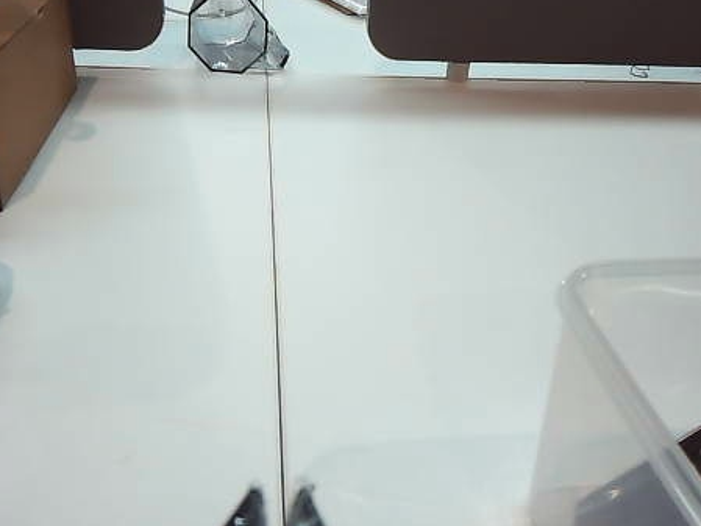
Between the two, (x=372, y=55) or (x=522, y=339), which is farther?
(x=372, y=55)

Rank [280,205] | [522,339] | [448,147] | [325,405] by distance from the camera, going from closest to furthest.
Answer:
[325,405] < [522,339] < [280,205] < [448,147]

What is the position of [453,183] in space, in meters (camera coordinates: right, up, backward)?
(0.077, 0.059, -0.523)

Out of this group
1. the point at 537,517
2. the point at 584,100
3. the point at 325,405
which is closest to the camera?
the point at 537,517

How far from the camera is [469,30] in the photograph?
0.677 meters

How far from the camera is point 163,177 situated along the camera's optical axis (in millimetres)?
501

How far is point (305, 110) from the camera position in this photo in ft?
2.058

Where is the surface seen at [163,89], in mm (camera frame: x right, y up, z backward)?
(-172, 159, -646)

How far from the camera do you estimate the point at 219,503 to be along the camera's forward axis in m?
0.278

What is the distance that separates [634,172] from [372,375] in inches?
12.91

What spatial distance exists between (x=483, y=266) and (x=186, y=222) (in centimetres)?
18.8

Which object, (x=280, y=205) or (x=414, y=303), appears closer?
(x=414, y=303)

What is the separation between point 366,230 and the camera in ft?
1.503

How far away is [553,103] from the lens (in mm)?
678

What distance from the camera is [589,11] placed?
67.6 cm

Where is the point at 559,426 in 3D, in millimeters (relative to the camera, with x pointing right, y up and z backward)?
(73, -57, -249)

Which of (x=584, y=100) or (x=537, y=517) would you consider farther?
(x=584, y=100)

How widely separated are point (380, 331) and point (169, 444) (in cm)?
12.2

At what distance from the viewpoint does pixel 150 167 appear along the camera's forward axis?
51.2cm

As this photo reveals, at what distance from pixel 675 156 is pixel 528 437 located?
0.370m

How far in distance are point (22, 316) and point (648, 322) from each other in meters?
0.293

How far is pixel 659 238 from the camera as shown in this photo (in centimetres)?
47.3

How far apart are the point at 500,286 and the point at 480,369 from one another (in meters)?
0.076
